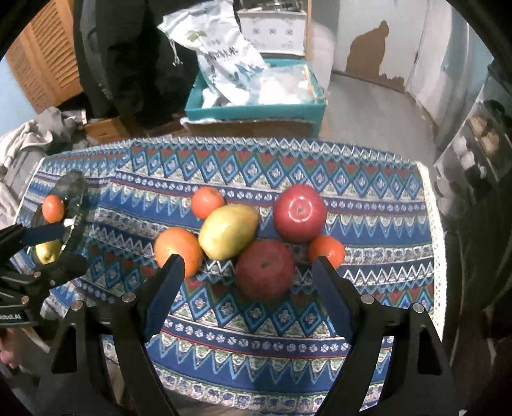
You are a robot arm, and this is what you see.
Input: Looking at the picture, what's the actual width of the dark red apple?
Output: around 66mm
